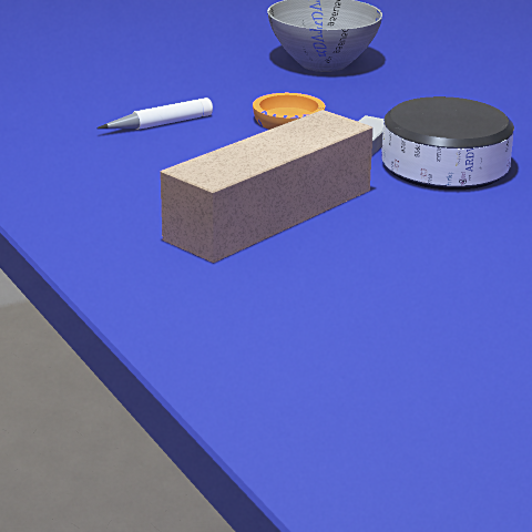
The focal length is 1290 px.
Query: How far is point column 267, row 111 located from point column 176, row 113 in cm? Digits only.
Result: 7
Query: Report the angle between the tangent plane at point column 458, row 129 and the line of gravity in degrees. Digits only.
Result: 90
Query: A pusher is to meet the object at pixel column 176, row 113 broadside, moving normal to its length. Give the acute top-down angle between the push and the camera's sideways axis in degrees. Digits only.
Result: 58
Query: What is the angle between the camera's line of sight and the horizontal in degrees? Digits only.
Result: 27
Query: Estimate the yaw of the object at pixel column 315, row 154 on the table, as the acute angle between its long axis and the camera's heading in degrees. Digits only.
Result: 43
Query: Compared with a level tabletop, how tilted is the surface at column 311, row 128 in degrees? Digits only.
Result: 0
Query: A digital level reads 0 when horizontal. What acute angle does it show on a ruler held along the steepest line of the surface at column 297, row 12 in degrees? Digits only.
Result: 68
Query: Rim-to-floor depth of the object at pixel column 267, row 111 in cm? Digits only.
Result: 1
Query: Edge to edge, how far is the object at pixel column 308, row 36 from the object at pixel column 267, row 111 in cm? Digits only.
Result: 6
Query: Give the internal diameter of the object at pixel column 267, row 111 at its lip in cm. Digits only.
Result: 4
